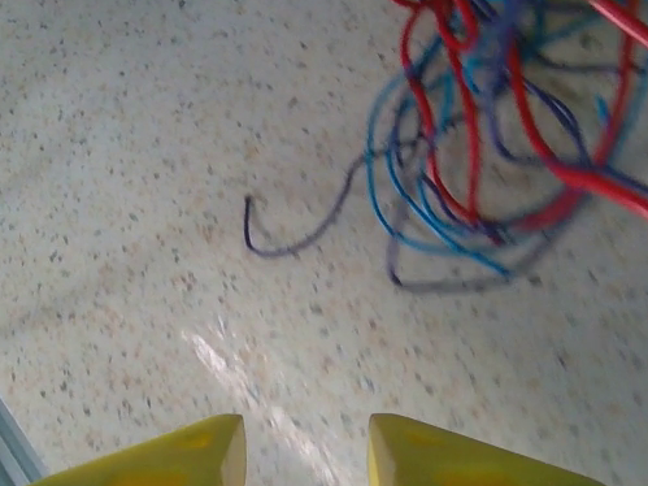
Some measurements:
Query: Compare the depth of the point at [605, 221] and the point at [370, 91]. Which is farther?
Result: The point at [370, 91].
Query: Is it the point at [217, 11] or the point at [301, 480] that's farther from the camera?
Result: The point at [217, 11].
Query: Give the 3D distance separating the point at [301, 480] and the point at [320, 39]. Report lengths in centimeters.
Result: 15.8 centimeters.
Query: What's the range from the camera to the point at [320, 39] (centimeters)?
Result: 19.0 centimeters.
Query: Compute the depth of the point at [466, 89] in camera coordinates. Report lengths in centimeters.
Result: 16.9 centimeters.
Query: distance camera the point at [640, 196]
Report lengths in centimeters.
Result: 14.7 centimeters.
